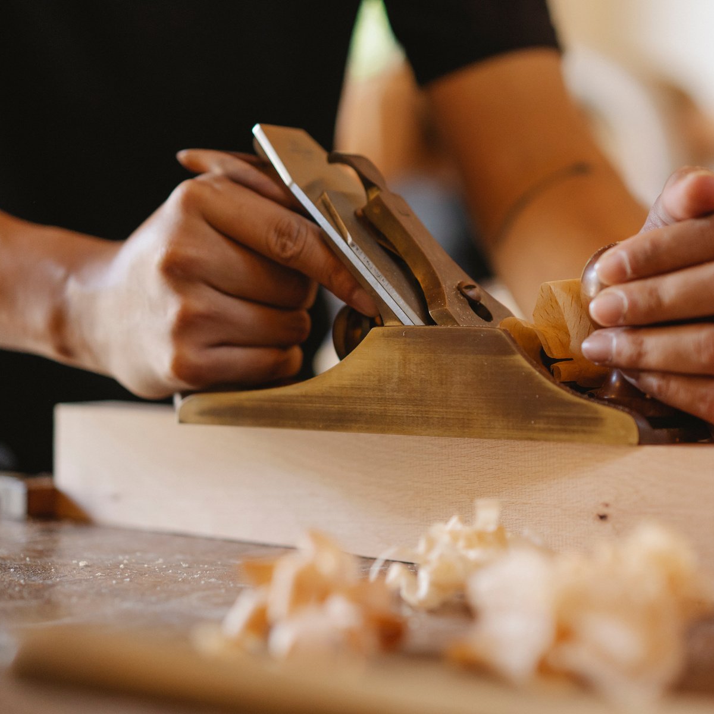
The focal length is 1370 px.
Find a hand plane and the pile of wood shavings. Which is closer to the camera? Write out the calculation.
Hand plane: at (425, 334), depth: about 58.4 cm
Pile of wood shavings: at (504, 600), depth: about 41.9 cm
Compare the depths: 41.9 < 58.4
Closer to the camera: pile of wood shavings
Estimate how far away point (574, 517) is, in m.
0.557
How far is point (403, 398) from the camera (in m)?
0.591
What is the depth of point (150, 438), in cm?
68.8
